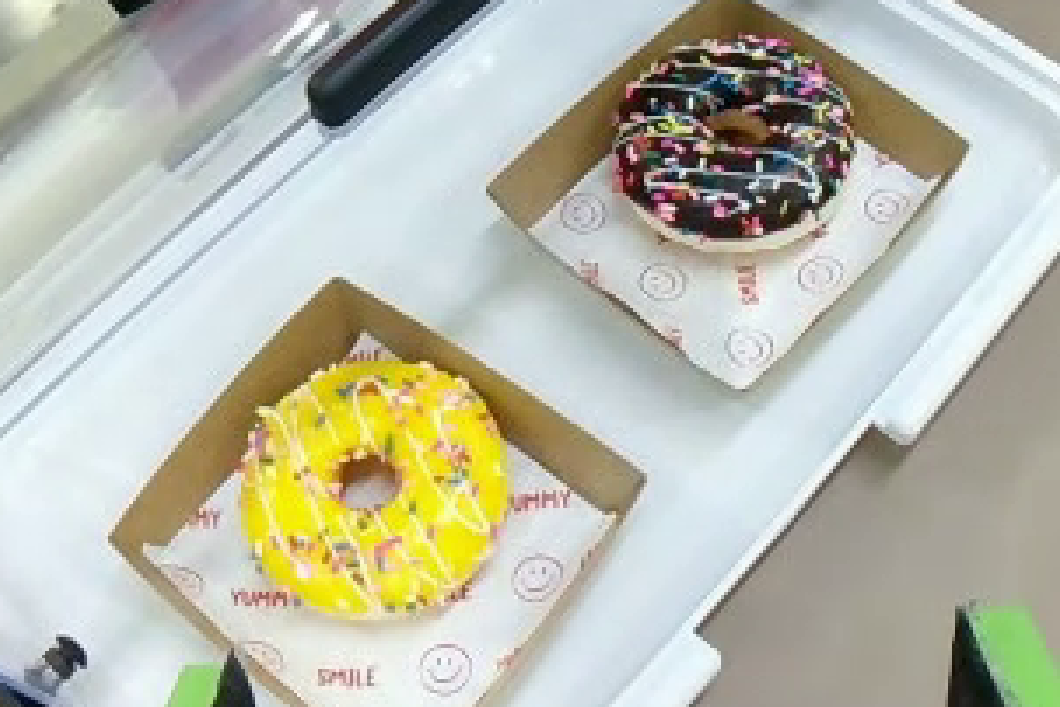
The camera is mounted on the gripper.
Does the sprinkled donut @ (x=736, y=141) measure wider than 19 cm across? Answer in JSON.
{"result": false}
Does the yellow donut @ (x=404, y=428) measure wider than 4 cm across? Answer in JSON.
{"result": true}
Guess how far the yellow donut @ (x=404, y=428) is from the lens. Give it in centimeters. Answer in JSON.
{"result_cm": 42.8}
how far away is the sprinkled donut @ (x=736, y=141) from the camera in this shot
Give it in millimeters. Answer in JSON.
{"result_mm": 486}
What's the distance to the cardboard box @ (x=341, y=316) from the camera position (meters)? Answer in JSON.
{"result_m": 0.467}
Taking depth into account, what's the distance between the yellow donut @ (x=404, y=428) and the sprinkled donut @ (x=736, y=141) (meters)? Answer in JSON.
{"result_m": 0.170}
